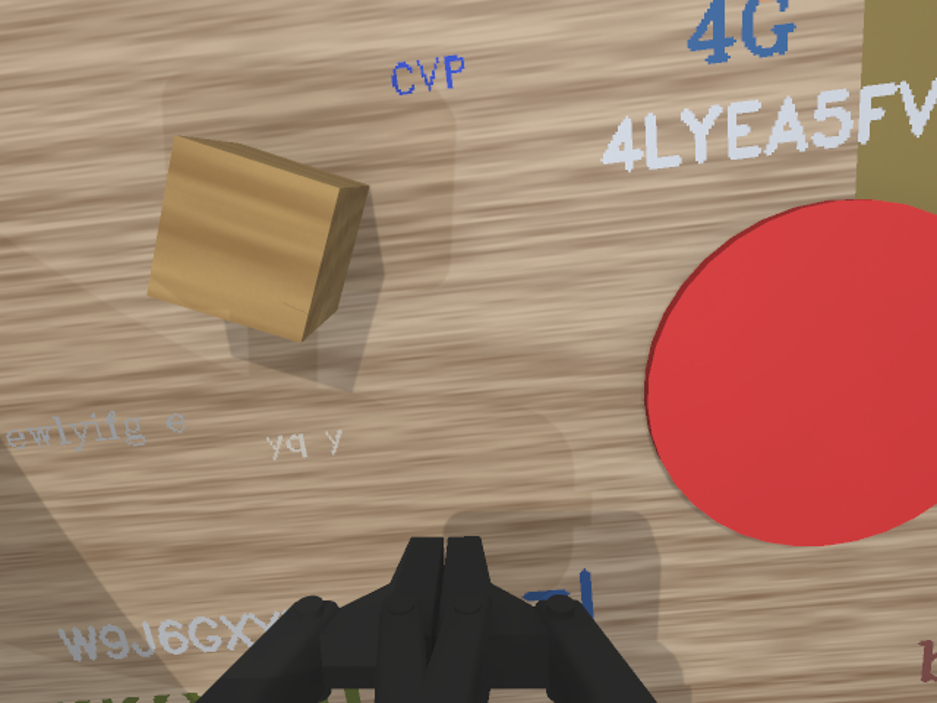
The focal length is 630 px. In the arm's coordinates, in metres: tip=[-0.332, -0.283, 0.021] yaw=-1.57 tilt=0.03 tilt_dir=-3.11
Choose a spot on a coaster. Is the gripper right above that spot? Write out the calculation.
Coaster: pixel (804, 375)
Going straight down, the gripper lands at: (455, 476)
Error right in the image ~ 0.085 m
Error up in the image ~ 0.028 m
Image right, in the arm's axes = (cos(yaw), sin(yaw)) = (cos(-1.57), sin(-1.57)) = (0.001, -1.000)
Image up, in the arm's axes = (-sin(yaw), cos(yaw)) = (1.000, 0.001)
Move = error right * image right + error up * image up = 0.085 * (0.001, -1.000) + 0.028 * (1.000, 0.001) = (0.028, -0.085) m
Target = tip + move = (-0.332, -0.283) + (0.028, -0.085) = (-0.304, -0.368) m
Distance to move = sqrt(0.028**2 + (-0.085)**2) = 0.089 m
Lined up (within 0.02 m)? 0.089 >= 0.02, so no
